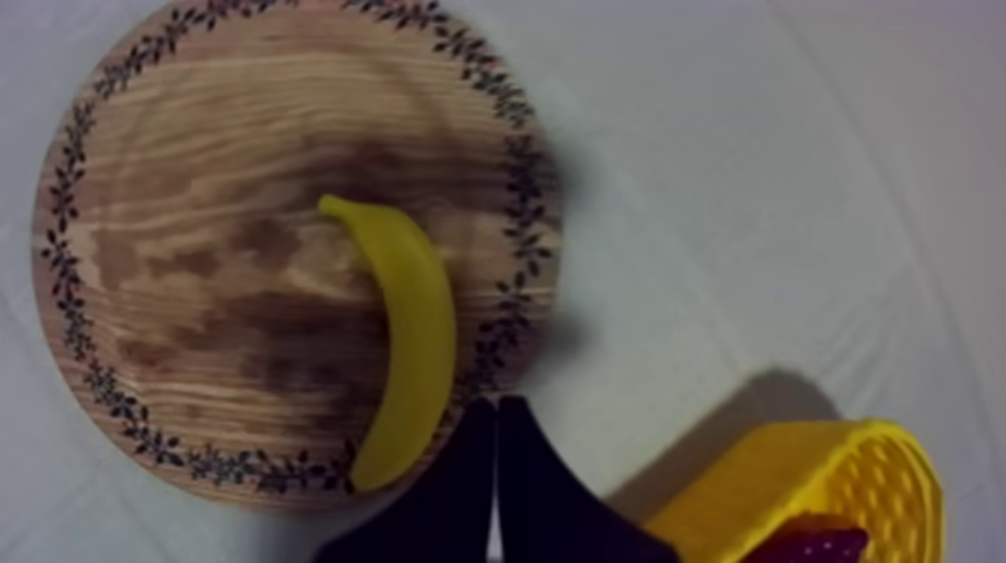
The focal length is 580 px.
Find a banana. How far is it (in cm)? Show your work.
Pixel: (392, 241)
Opposite edges: (380, 205), (410, 466)
Span in pixels = √((410 − 380)² + (466 − 205)²) = 263 px
Actual span ≈ 12.4 cm
Depth = focal length × actual span ÷ span in pixels = 580 × 12.4 ÷ 263 = 27.3 cm
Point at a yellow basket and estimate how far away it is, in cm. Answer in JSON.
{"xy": [759, 491], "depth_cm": 24.7}
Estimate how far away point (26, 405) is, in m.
0.240
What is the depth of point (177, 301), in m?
0.268
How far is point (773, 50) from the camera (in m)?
0.357
